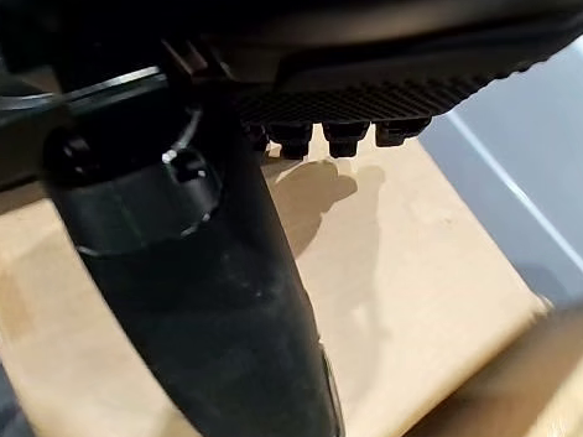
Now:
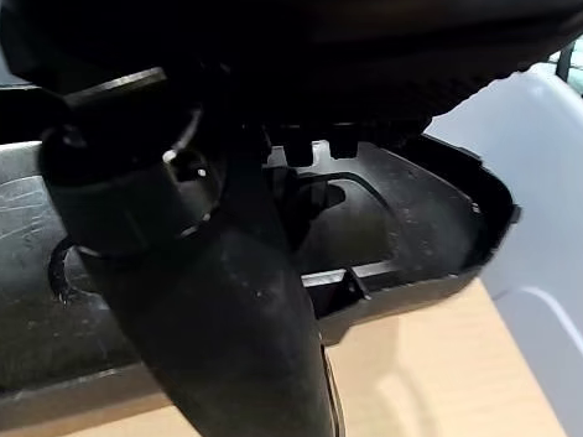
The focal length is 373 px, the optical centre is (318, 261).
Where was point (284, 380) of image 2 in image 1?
on the gripper
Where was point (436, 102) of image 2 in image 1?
on the gripper
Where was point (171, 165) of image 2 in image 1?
on the gripper
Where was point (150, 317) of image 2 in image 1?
on the gripper
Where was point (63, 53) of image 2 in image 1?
on the gripper
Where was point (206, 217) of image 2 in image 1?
on the gripper
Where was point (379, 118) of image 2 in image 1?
on the gripper
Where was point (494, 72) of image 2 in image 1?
on the gripper
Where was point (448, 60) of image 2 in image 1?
on the gripper
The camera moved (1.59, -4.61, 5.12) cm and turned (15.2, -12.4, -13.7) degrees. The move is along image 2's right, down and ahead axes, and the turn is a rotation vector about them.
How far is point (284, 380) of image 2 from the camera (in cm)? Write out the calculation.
Same point in image 1: it moves with the camera, so can't triangulate
Depth ≈ 7.5 cm
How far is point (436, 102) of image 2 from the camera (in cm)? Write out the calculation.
Same point in image 1: it moves with the camera, so can't triangulate
Depth ≈ 6.1 cm
